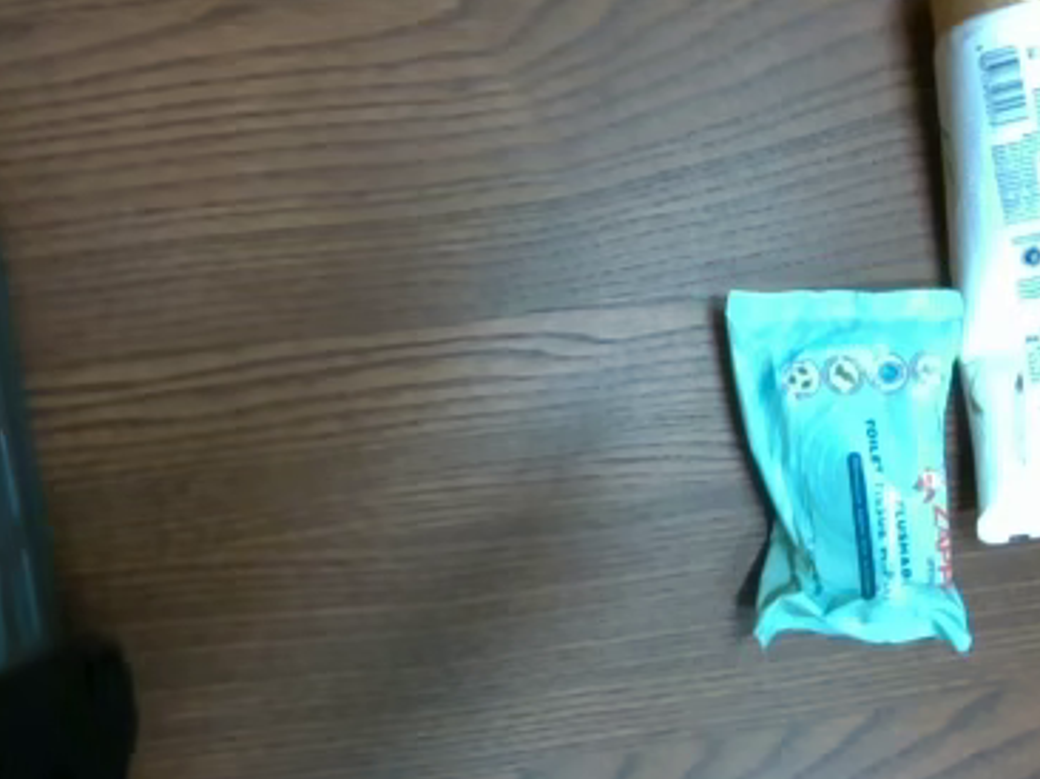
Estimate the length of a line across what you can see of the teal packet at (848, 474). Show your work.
Actual span ≈ 12.1 cm
Edges: (844, 291), (853, 637)
Apparent span = √((853 - 844)² + (637 - 291)²) = 346 px
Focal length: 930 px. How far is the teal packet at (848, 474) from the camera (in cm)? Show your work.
Depth = focal length · actual span / apparent span = 930 · 12.1 / 346 = 32.5 cm
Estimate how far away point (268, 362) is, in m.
0.323
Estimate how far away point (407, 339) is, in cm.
32.9
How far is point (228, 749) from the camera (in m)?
0.319
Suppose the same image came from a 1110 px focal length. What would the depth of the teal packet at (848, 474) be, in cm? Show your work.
Depth = focal length · actual span / apparent span = 1110 · 12.1 / 346 = 38.8 cm
